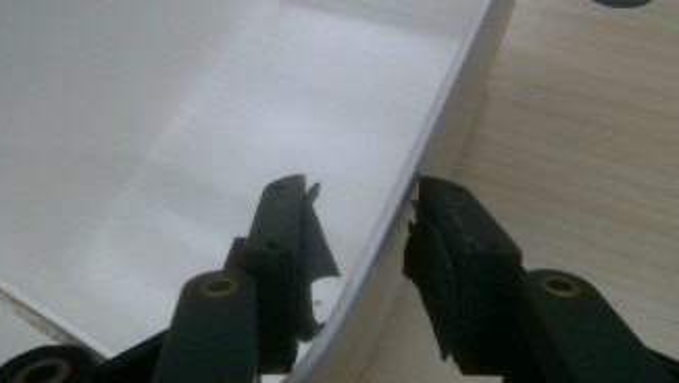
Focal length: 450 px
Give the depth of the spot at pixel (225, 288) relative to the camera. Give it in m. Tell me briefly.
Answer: 0.069 metres.
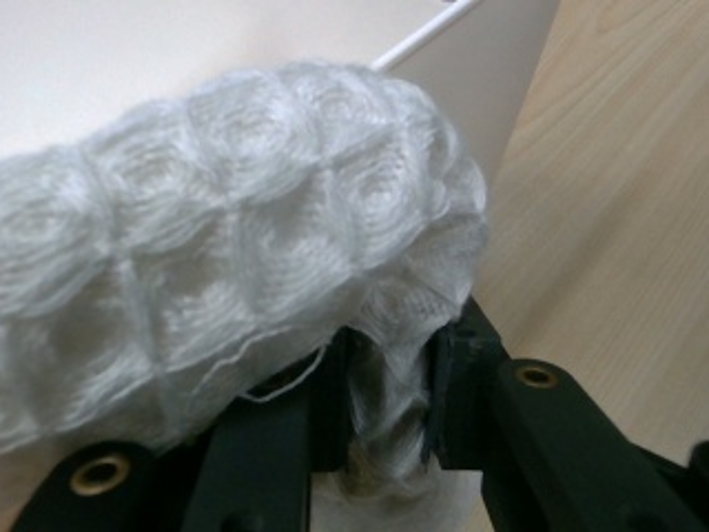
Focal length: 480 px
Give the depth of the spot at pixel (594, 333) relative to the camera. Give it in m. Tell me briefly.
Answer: 0.209 metres.
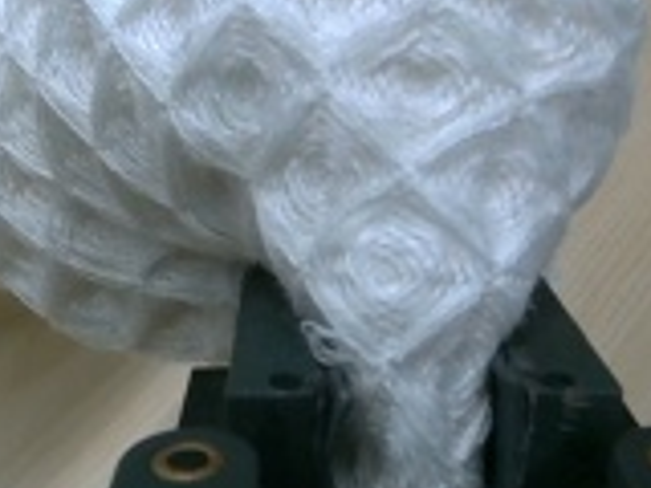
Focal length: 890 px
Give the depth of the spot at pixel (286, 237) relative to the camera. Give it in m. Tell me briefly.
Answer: 0.086 metres.
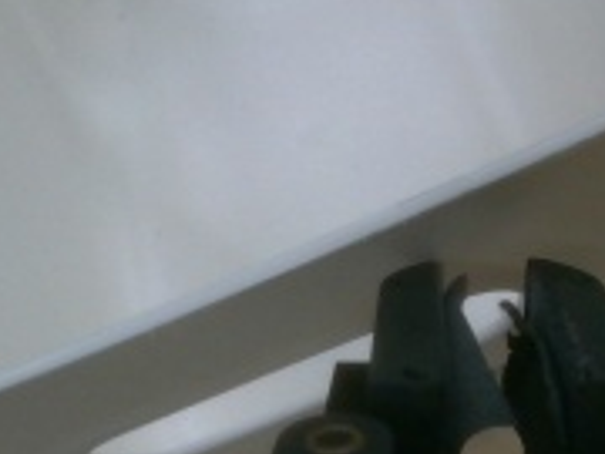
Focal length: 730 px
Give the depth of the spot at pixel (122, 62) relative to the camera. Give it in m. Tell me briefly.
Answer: 0.301 metres.
